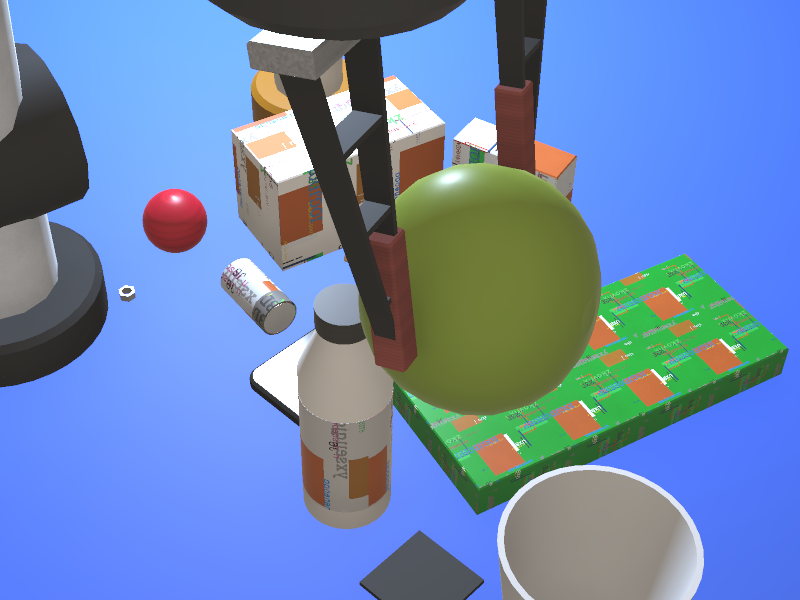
Which is the closer of the two, the bottle @ (344, 416) or the battery @ (258, 296)?
[A] the bottle
[B] the battery
A

Depth estimate for point (594, 403), please.
[A] 228 mm
[B] 778 mm
[C] 1437 mm
[D] 421 mm
B

Could you estimate how far the tile @ (421, 574) is from the camera?
[A] 1186 mm
[B] 714 mm
B

